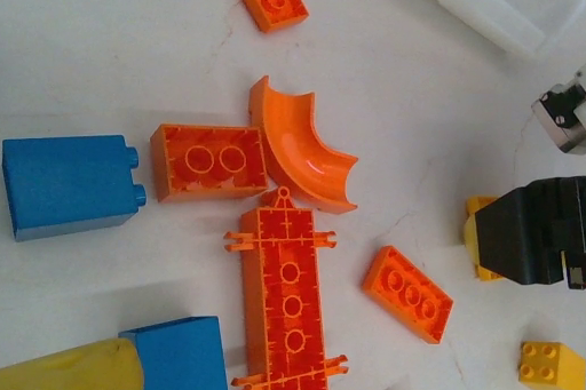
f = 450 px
If the orange brick at (395, 283) gets picked up only if it is not closer to the camera than the blue brick at (66, 183), does the orange brick at (395, 283) get picked up?
yes
Numbering the items starting from the image's left edge, which gets number 1, the orange brick at (395, 283) or the blue brick at (66, 183)?
the blue brick
Going to the blue brick at (66, 183) after the orange brick at (395, 283), would the gripper head right or left?
left
Scanning upward from the bottom edge of the image, which of the blue brick at (66, 183) or the orange brick at (395, 283) do you hit first?
the orange brick
